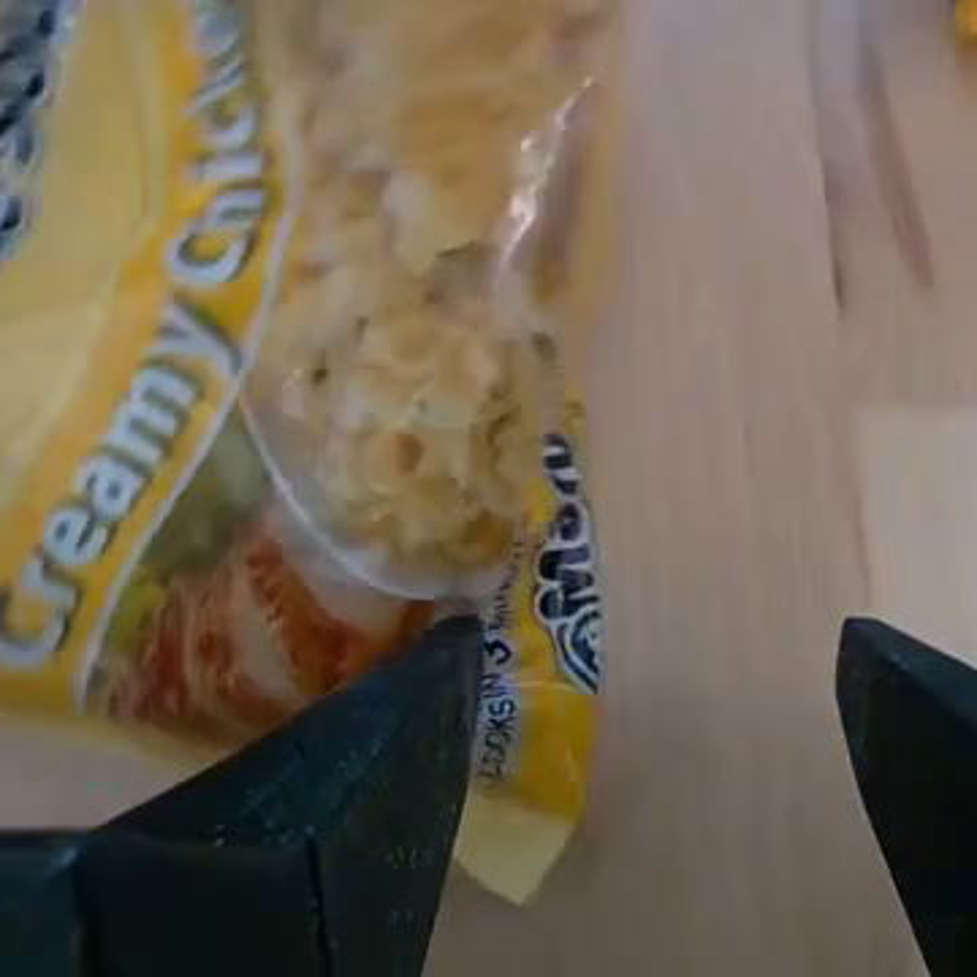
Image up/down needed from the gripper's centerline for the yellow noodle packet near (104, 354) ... Up.
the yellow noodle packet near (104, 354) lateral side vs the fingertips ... Left.
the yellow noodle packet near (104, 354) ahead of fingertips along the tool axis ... 0.5 centimetres.
